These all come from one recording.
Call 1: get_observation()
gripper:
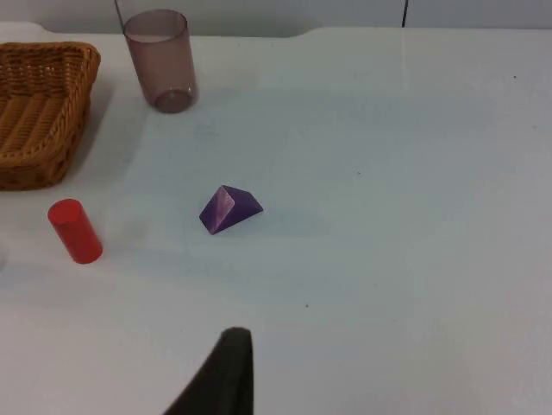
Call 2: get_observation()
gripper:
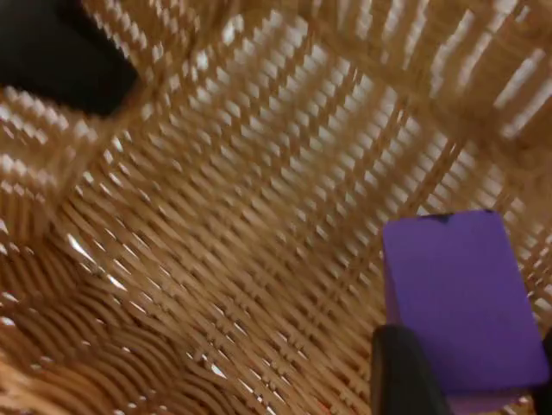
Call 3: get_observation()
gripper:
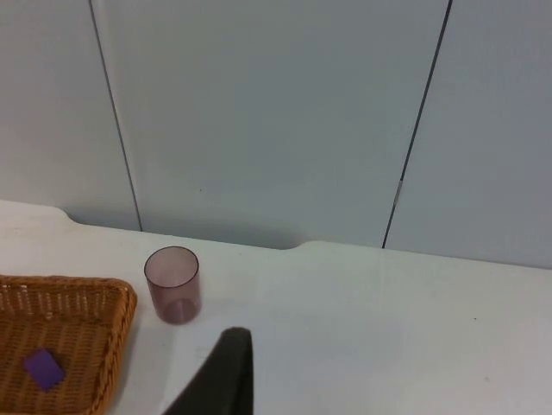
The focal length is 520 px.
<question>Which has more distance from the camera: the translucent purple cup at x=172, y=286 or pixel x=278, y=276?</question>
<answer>pixel x=278, y=276</answer>
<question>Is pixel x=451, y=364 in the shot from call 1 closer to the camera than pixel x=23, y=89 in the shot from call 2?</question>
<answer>no</answer>
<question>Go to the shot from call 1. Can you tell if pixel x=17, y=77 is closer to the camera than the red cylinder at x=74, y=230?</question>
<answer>no</answer>
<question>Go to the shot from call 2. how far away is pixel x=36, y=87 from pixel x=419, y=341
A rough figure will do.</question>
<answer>15cm</answer>
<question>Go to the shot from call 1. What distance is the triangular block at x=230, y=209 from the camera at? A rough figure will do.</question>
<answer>48cm</answer>
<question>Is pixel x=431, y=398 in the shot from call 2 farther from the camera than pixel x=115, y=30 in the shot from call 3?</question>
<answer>no</answer>
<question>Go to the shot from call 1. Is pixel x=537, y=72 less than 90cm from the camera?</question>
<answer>yes</answer>
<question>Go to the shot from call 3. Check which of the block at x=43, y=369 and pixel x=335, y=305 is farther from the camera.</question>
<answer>pixel x=335, y=305</answer>
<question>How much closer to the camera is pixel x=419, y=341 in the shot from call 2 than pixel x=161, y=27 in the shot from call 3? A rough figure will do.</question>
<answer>50cm</answer>
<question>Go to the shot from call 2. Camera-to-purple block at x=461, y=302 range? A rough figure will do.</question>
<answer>12cm</answer>
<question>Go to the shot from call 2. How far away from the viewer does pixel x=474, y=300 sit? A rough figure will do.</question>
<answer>13cm</answer>
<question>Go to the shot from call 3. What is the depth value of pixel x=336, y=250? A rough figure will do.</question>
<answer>84cm</answer>
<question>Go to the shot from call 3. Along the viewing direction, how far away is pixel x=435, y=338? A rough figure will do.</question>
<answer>73cm</answer>
